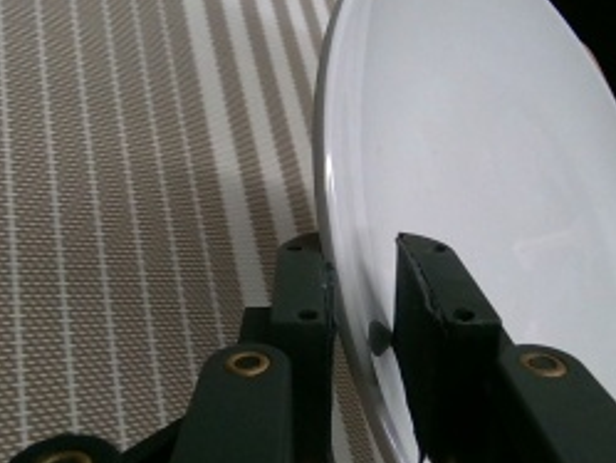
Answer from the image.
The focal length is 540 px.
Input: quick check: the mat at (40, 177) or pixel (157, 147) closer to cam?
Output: The mat at (40, 177)
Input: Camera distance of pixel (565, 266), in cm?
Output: Approx. 20.0 centimetres
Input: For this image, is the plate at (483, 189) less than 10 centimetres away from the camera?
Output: No
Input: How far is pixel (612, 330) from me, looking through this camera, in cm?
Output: Approx. 20.5 centimetres
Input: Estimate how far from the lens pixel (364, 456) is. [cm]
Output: Approx. 20.4 centimetres
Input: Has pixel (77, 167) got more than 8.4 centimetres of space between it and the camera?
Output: Yes
